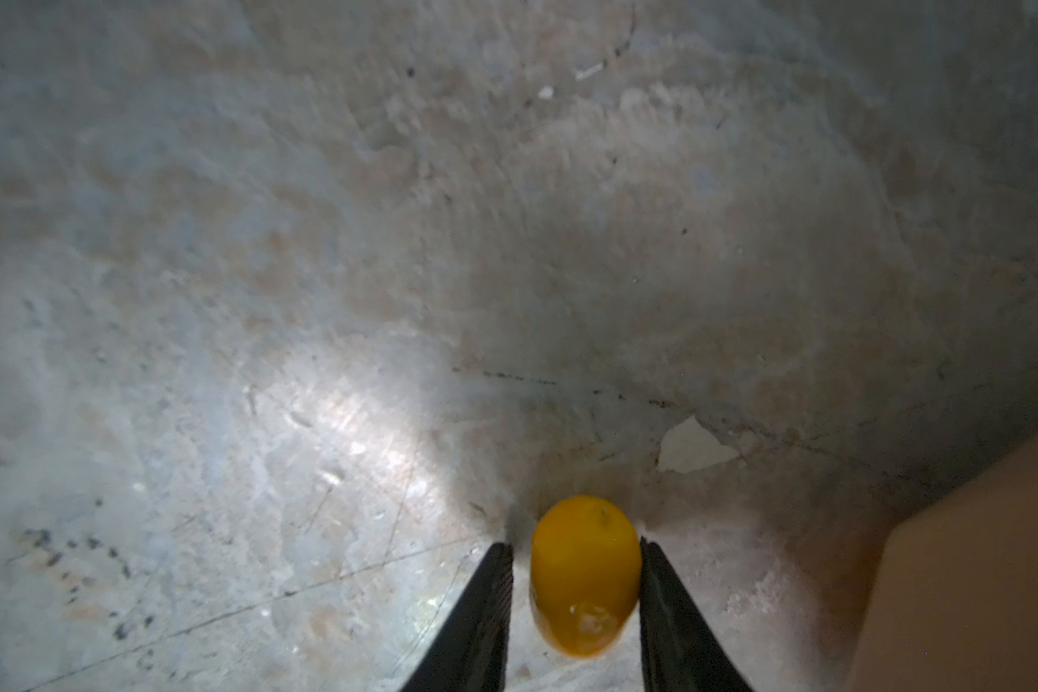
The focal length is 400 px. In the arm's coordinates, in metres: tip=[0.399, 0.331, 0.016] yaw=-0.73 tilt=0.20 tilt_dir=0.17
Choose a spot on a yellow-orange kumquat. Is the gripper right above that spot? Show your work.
Yellow-orange kumquat: pixel (584, 572)
Spot straight below the gripper: (567, 565)
Error right in the image ≈ 0.003 m
Error up in the image ≈ 0.010 m
Image right, in the arm's axes = (cos(yaw), sin(yaw)) = (cos(-0.73), sin(-0.73)) = (0.745, -0.667)
Image up, in the arm's axes = (-sin(yaw), cos(yaw)) = (0.667, 0.745)
Move = error right × image right + error up × image up = 0.003 × (0.745, -0.667) + 0.010 × (0.667, 0.745) = (0.009, 0.005) m
New position = tip + move = (0.399, 0.331) + (0.009, 0.005) = (0.408, 0.336) m
Distance to move = √(0.009² + 0.005²) = 0.010 m
Lined up (within 0.02 m)? 0.010 < 0.02, so yes
